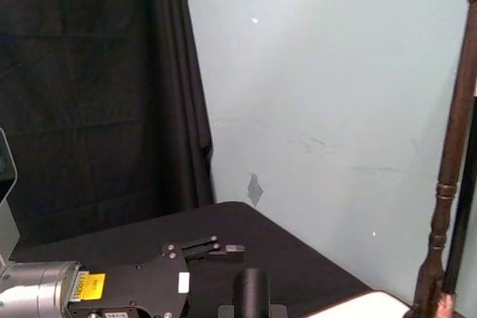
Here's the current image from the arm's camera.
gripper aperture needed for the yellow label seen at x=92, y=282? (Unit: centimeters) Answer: Approximately 2.2 cm
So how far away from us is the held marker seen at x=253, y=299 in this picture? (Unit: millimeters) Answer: Approximately 152 mm
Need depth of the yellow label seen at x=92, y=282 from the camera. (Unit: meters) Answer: Approximately 0.282 m
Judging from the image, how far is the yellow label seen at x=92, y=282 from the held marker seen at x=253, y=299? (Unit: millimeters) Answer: Approximately 184 mm
